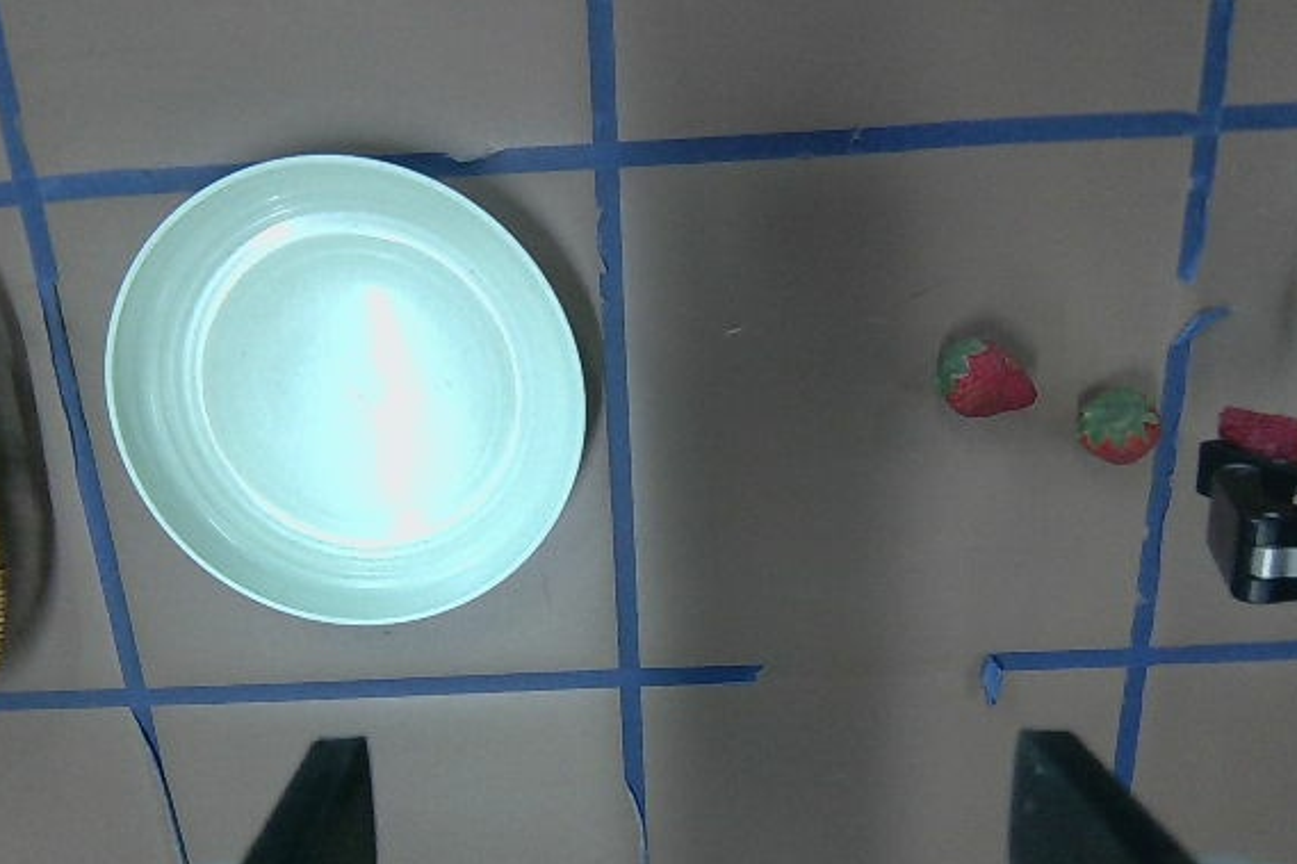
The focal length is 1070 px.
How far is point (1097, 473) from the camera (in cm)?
47.0
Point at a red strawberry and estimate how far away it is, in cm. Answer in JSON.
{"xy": [983, 379], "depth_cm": 42.7}
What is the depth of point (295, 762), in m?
0.525
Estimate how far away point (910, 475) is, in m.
0.471
